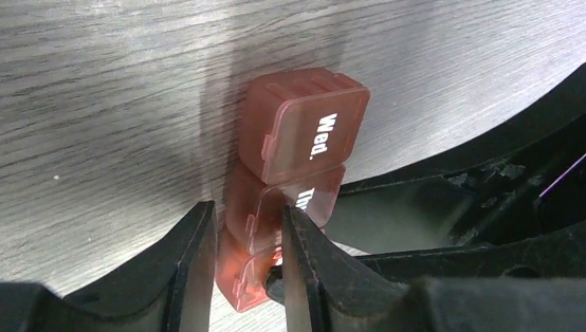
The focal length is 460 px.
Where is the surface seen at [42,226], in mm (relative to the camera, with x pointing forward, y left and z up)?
(116, 66, -16)

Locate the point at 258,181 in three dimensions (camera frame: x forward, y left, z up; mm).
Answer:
(144, 11, -5)

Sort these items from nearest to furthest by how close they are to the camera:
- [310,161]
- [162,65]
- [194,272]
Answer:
[194,272]
[162,65]
[310,161]

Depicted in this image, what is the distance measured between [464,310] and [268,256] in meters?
0.132

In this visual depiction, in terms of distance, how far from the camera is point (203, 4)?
11.4 centimetres

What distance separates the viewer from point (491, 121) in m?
0.305

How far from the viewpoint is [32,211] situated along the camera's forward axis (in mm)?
111

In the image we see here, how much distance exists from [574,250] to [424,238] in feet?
0.233

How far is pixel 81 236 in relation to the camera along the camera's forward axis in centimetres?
12.7

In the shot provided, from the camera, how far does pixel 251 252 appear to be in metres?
0.155

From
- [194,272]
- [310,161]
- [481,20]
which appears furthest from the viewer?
[481,20]

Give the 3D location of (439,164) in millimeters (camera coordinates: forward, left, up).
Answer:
(174, -54, 1)

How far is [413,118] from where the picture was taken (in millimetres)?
229

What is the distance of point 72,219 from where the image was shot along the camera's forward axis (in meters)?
0.121

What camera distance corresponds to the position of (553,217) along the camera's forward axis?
16.0 cm

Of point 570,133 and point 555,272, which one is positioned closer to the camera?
point 555,272

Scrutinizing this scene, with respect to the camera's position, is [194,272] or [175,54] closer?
[194,272]

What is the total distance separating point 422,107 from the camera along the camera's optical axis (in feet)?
0.750

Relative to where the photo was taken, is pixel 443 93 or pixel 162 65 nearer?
pixel 162 65

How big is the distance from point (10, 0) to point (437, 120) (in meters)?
0.210

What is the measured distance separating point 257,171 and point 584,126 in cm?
10.5

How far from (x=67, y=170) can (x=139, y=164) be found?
0.020 m
